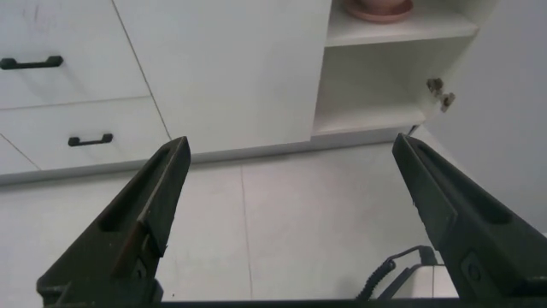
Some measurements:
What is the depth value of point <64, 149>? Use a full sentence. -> Seen from the camera, point <64, 149> lies at a depth of 0.725 metres.
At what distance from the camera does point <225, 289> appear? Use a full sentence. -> Seen from the camera, point <225, 289> lies at a depth of 0.681 metres.
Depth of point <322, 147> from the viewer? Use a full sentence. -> Seen from the camera, point <322, 147> lies at a depth of 0.945 metres.
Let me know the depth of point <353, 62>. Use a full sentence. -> From the lens, point <353, 62> is about 1.031 metres away.
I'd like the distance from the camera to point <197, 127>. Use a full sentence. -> Point <197, 127> has a depth from the camera of 0.723 metres.
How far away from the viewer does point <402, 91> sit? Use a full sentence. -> From the look of it, point <402, 91> is 0.934 metres from the camera.
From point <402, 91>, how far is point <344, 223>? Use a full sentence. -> The distance of point <402, 91> from point <344, 223> is about 0.489 metres.
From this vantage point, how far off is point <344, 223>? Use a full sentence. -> From where the picture was taken, point <344, 223> is about 0.784 metres away.
